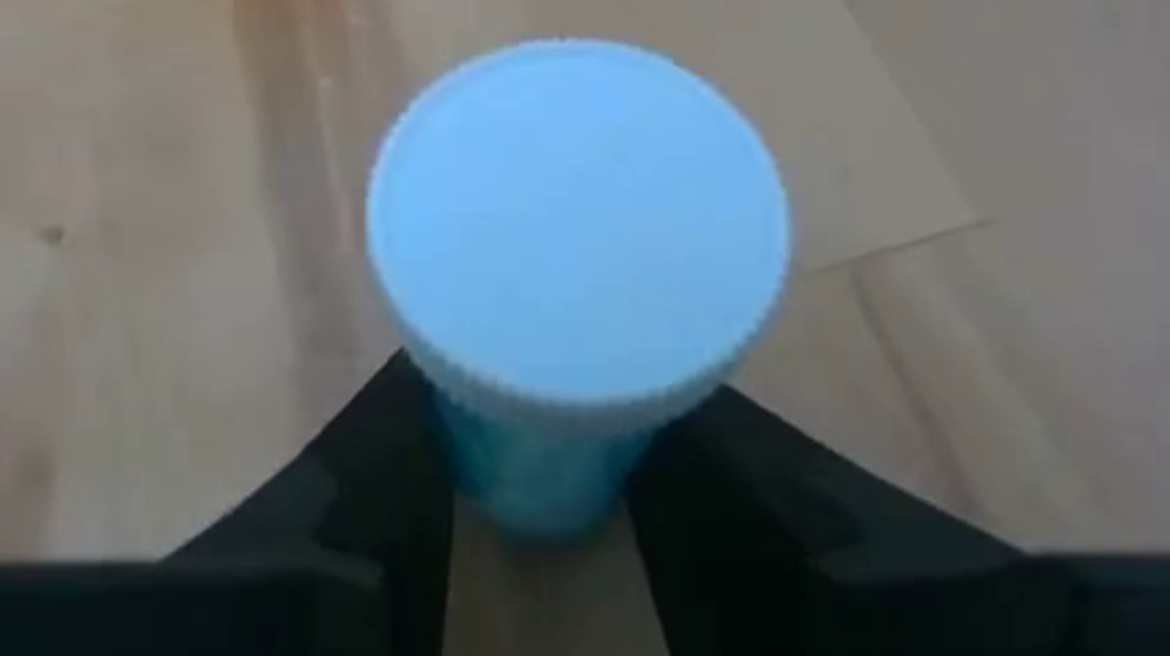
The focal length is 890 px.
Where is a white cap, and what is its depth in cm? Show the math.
Pixel: (578, 204)
Opposite edges: (369, 236), (789, 236)
Apparent size = 789 − 369 = 420 px
True size ≈ 2.5 cm
Distance = focal length × true size ÷ apparent size = 890 × 2.5 ÷ 420 = 5.3 cm
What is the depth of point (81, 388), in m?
0.119
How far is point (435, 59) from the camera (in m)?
0.139
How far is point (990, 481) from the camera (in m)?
0.102
